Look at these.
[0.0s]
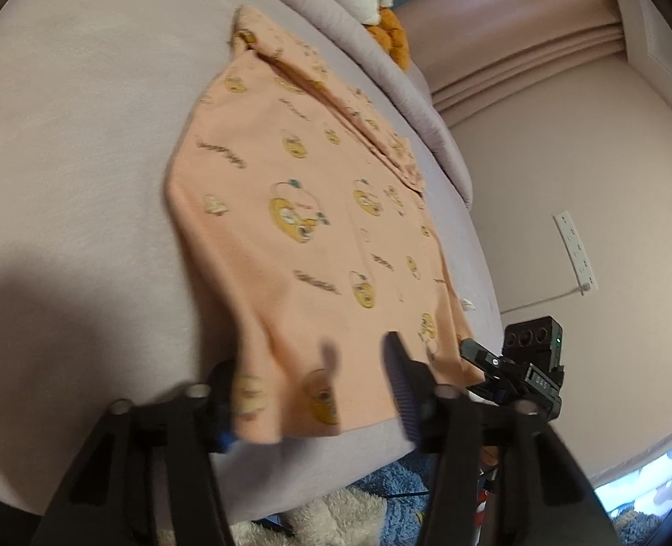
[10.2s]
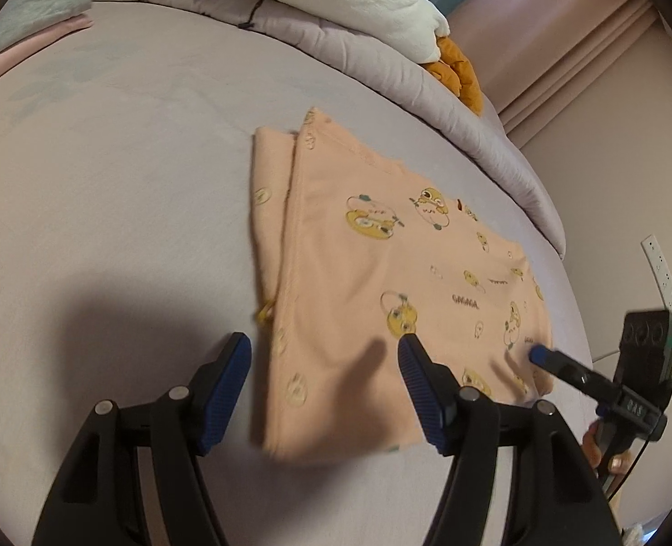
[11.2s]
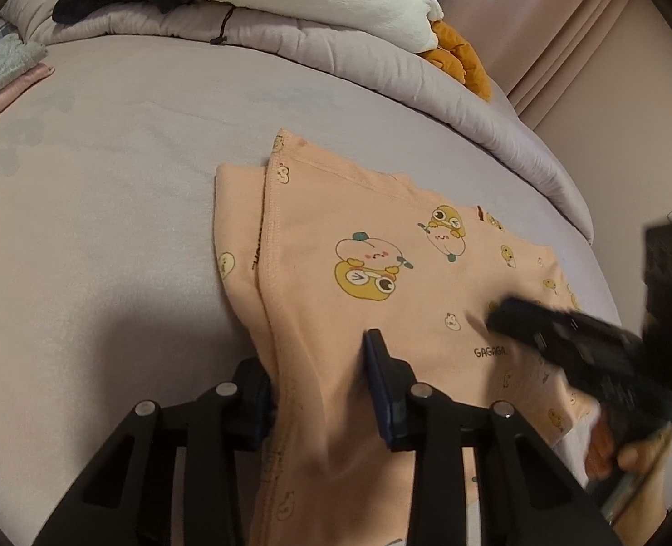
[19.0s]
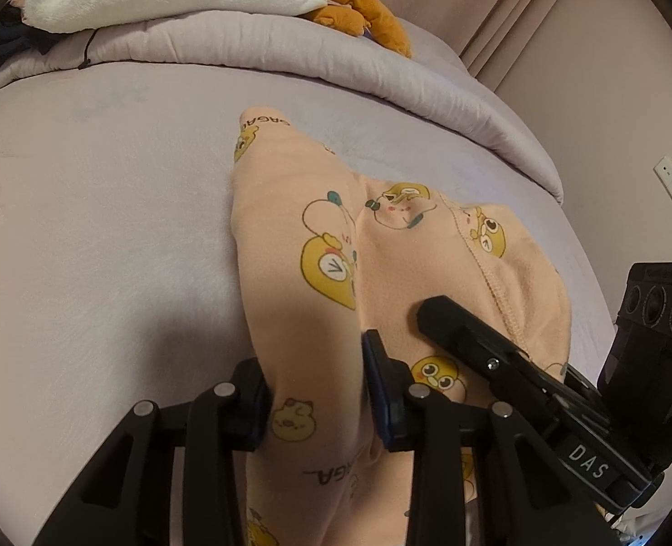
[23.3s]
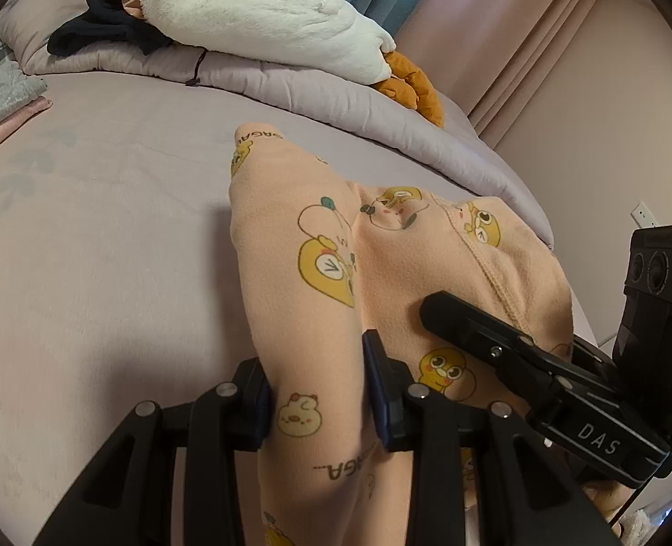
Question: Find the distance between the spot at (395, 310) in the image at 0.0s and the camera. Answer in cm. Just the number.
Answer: 20.0

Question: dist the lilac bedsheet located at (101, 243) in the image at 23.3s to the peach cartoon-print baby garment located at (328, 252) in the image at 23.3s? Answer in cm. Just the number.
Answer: 14.3

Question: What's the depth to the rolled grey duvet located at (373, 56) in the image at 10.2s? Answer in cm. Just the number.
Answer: 33.1

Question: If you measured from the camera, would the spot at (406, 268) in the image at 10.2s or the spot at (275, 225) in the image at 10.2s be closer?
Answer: spot at (275, 225) in the image at 10.2s

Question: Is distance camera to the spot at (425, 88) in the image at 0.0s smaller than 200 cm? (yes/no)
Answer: Yes.

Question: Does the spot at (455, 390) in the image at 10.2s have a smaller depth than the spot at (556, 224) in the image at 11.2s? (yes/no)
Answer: Yes.

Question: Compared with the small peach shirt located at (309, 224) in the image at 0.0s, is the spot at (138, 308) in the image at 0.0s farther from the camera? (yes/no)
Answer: No.

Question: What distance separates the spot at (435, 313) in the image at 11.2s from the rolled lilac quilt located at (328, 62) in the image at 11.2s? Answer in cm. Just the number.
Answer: 34.9

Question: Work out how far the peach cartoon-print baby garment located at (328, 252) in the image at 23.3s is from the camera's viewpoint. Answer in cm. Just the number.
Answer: 11.3

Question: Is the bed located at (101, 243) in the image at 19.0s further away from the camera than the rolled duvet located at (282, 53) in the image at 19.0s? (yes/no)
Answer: No.

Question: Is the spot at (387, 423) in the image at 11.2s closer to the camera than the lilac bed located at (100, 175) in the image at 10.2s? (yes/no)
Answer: Yes.

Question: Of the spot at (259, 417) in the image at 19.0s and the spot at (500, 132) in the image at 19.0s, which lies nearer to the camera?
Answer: spot at (259, 417) in the image at 19.0s

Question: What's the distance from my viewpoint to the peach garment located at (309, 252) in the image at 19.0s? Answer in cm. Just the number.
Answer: 10.4

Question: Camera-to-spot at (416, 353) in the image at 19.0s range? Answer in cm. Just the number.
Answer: 13.2

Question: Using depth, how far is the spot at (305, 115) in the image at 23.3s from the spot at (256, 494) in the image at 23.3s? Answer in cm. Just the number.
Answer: 42.6

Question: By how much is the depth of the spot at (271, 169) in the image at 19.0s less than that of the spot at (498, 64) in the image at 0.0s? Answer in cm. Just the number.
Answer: 87.6

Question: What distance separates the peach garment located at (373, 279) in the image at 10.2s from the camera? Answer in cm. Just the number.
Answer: 15.0

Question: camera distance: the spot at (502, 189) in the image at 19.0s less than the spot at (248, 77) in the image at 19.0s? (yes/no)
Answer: No.

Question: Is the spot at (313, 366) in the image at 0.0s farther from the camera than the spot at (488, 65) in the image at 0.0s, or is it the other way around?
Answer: spot at (488, 65) in the image at 0.0s

